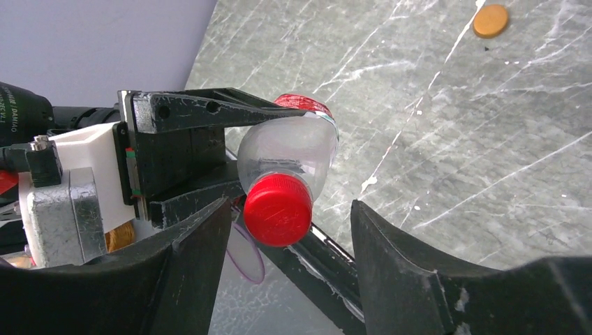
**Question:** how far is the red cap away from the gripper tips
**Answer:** 14 millimetres

